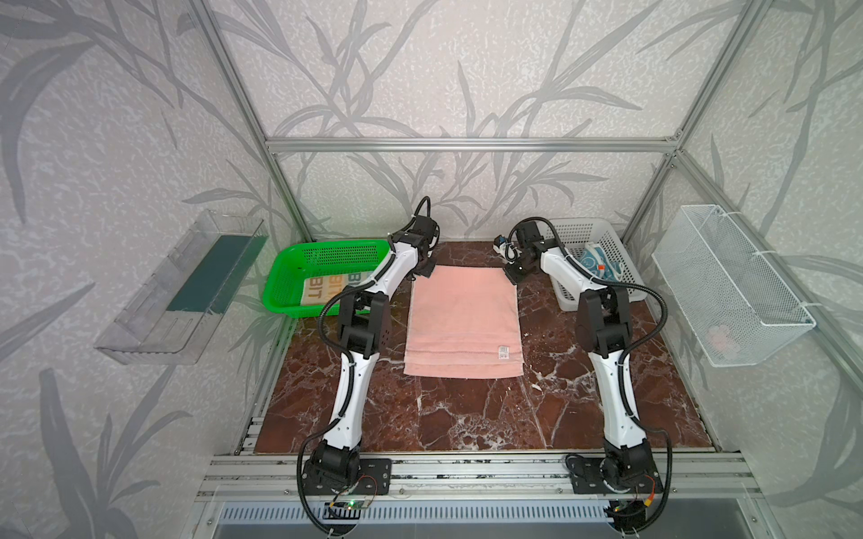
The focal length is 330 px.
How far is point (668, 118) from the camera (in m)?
0.935
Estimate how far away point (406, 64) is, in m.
0.829
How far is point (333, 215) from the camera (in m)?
1.191
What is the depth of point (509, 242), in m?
0.982
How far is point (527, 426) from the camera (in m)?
0.829
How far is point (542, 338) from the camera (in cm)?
98.7
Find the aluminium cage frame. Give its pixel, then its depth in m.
(276, 147), 0.955 m
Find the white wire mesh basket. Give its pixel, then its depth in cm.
(736, 319), 77.6 cm
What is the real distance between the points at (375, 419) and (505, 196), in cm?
79.8
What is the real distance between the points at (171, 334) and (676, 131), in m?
1.324
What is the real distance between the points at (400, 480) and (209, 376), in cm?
50.7
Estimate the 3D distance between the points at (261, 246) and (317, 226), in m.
0.459
